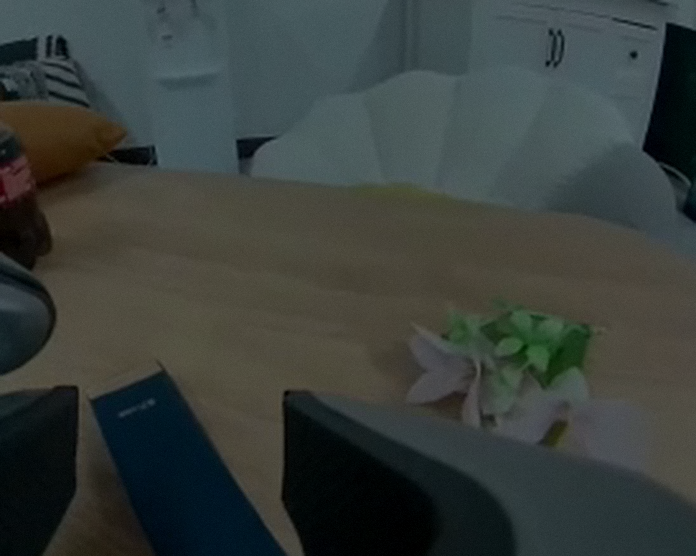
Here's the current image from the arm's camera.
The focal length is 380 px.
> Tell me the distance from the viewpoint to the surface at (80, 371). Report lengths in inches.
7.4
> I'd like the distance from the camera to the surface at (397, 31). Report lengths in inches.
56.0
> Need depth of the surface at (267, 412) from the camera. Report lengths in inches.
7.7
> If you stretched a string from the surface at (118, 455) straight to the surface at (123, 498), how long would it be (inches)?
0.9
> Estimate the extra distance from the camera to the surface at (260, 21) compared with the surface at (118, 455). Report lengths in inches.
43.7
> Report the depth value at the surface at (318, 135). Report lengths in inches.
37.4
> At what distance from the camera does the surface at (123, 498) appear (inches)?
5.7
